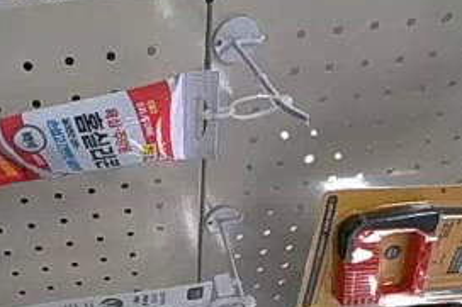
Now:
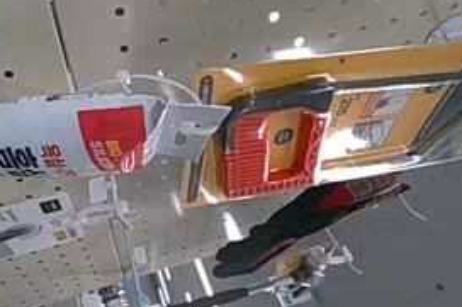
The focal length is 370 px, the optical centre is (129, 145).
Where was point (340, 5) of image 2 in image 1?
[424, 145]
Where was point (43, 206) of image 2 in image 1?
[189, 292]
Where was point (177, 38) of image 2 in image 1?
[291, 162]
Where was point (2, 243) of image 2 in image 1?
out of view
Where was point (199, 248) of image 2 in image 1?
out of view
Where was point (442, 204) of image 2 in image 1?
out of view
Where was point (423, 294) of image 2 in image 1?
out of view
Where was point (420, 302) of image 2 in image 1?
out of view
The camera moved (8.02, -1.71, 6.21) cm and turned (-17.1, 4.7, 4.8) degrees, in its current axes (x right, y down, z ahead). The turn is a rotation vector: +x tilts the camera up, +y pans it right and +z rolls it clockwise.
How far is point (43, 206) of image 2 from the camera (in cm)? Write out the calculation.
In image 1: (189, 292)
Lens distortion: small
Without the rotation = (189, 292) rotated by (17.1, -4.7, -4.8) degrees = (162, 170)
Parallax in x = 162 - 43 = 119 px
Pixels from centre = 162 - 129 = 33 px
Depth = (focal length × move right - pixels from centre × move ahead) / parallax = (370 × 8.02 - 33 × 6.21) / 119 = (2967.4 - 204.93) / 119 = 2762.47 / 119 = 23.2 cm
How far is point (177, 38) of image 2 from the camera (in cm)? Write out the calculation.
In image 1: (291, 162)
Lens distortion: small
Without the rotation = (291, 162) rotated by (17.1, -4.7, -4.8) degrees = (257, 38)
Parallax in x = 257 - 177 = 80 px
Pixels from centre = 257 - 129 = 128 px
Depth = (focal length × move right - pixels from centre × move ahead) / parallax = (370 × 8.02 - 128 × 6.21) / 80 = (2967.4 - 794.88) / 80 = 2172.52 / 80 = 27.2 cm
